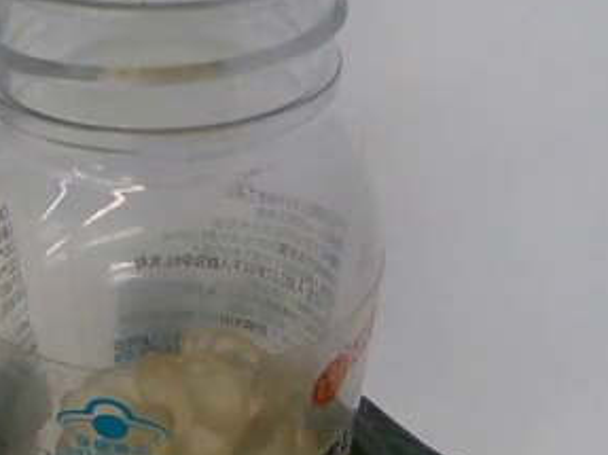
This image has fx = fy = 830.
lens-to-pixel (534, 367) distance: 15.3 inches
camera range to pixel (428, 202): 14.9 inches
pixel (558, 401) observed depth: 15.4 inches
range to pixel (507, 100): 15.4 inches
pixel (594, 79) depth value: 15.8 inches
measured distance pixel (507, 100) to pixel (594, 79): 1.7 inches
